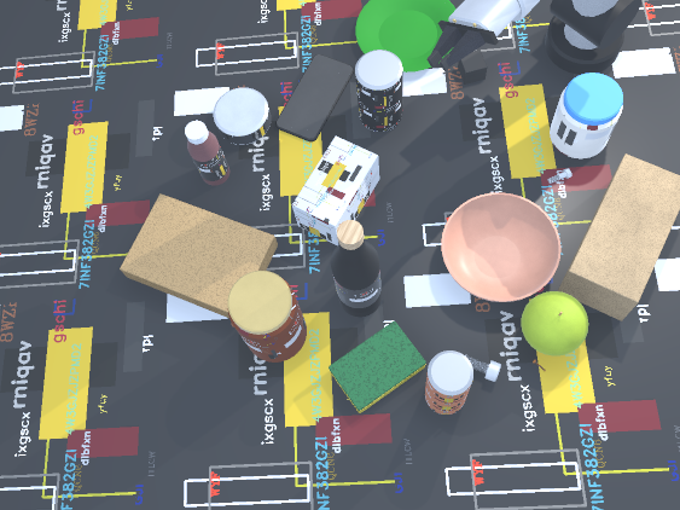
Q1. Quick one: depth of the box at column 336, row 189? Roughly is fine.
A1. The box at column 336, row 189 sits about 109 cm away.

Q2. Am I right that the sponge at column 377, row 366 is closer to the camera than the surface at column 303, row 16, or not? Yes or no?
A2. Yes

Q3. Range to the bolt at column 487, row 367? Roughly is fine.
A3. Estimated at 104 cm.

